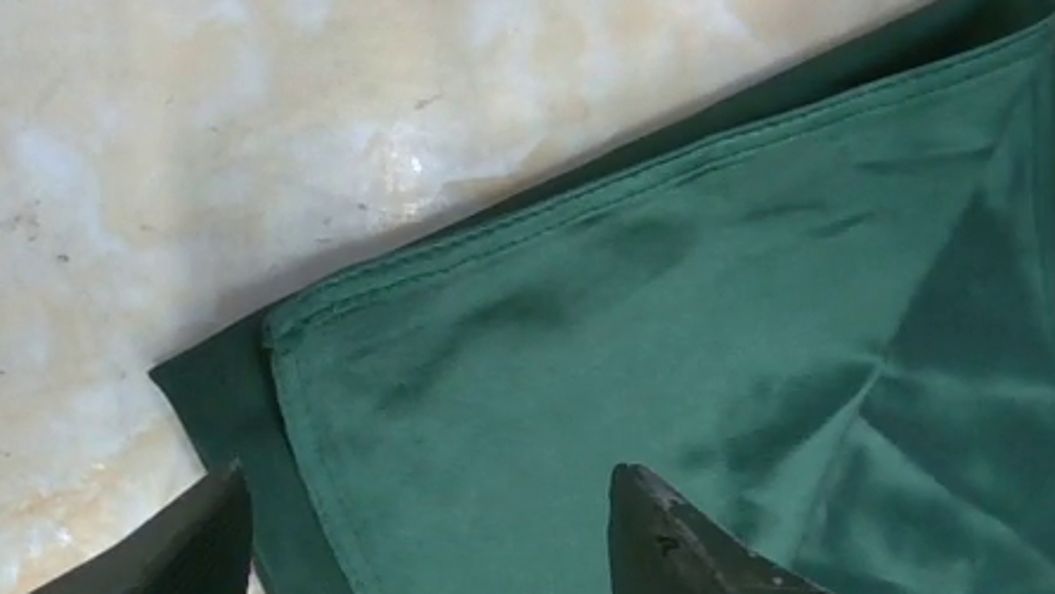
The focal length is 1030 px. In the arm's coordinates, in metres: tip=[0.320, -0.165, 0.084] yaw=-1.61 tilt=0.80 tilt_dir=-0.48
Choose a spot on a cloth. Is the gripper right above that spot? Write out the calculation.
Cloth: at (751, 311)
Going straight down, the gripper lands at: (307, 408)
Gap right in the picture ≈ 0.114 m
Gap up in the picture ≈ 0.014 m
Picture right, in the arm's axes = (cos(yaw), sin(yaw)) = (cos(-1.61), sin(-1.61)) = (-0.039, -0.999)
Picture up, in the arm's axes = (-sin(yaw), cos(yaw)) = (0.999, -0.039)
Move = gap right * picture right + gap up * picture up = 0.114 * (-0.039, -0.999) + 0.014 * (0.999, -0.039) = (0.010, -0.114) m
New position = tip + move = (0.320, -0.165) + (0.010, -0.114) = (0.330, -0.279) m
Length of the move = sqrt(0.010^2 + (-0.114)^2) = 0.114 m
Lined up (within 0.02 m)? 0.114 >= 0.02, so no
